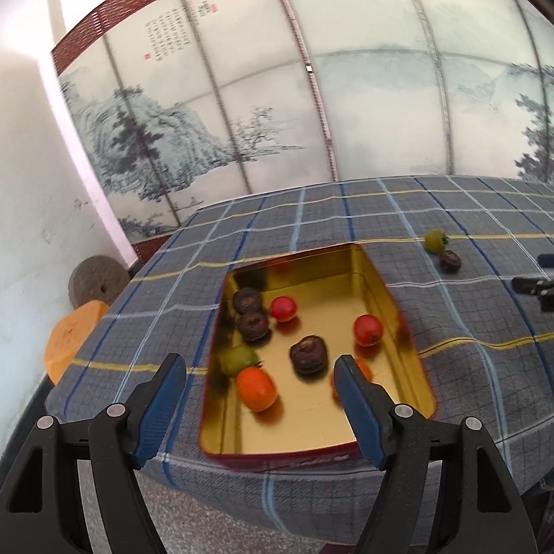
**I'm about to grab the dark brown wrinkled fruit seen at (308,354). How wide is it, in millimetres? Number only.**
36

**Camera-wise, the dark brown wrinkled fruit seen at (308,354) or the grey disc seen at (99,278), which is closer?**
dark brown wrinkled fruit

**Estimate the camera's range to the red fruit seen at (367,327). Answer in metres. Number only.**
0.236

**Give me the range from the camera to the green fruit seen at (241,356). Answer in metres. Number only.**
0.245

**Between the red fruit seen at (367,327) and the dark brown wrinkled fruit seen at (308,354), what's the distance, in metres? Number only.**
0.063

